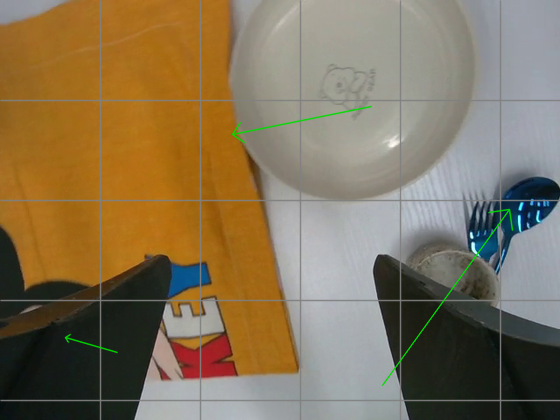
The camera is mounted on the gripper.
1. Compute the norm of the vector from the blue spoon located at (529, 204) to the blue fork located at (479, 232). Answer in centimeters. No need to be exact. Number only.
4
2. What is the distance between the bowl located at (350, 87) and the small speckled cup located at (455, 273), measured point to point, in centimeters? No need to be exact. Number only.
20
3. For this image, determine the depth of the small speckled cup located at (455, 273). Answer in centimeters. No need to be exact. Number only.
32
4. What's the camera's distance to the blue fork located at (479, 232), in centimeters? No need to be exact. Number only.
31
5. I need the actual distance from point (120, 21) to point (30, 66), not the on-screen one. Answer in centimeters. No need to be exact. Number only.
12
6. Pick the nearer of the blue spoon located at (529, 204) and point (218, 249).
blue spoon located at (529, 204)
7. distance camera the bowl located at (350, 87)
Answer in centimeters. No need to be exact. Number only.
31
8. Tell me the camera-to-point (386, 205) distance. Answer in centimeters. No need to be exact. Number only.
32
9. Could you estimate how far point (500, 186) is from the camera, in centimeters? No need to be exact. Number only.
30
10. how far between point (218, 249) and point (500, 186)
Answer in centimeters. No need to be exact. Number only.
27
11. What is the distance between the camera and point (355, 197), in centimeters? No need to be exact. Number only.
32
